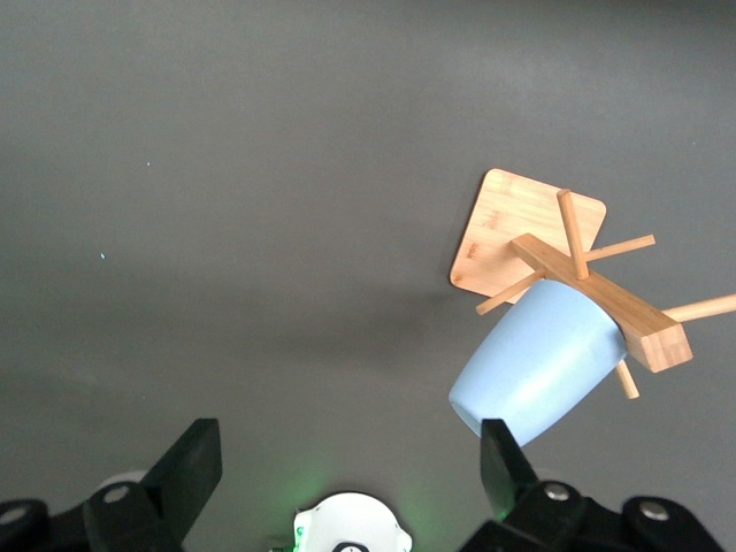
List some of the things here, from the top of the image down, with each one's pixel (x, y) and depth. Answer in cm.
- wooden mug rack: [521, 231]; 57.0 cm
- light blue cup: [556, 344]; 27.6 cm

